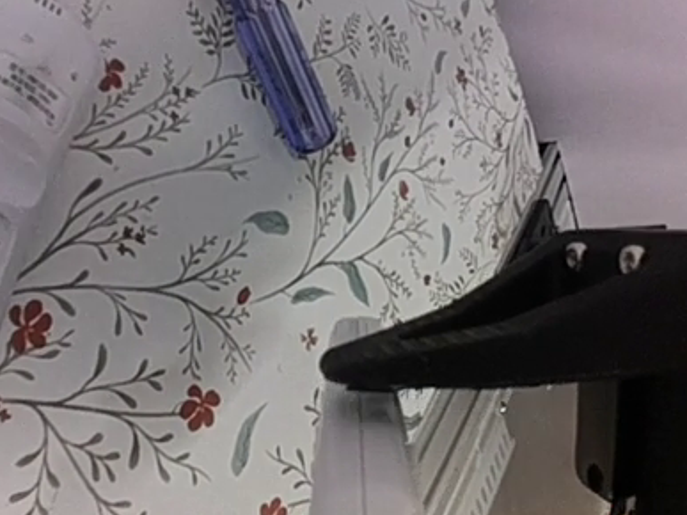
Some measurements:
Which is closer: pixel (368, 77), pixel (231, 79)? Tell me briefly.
I'd say pixel (231, 79).

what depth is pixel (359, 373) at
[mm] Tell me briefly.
About 99 mm.

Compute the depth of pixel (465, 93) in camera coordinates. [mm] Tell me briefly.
443 mm.

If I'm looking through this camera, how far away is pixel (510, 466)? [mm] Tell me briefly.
I'd say 454 mm.

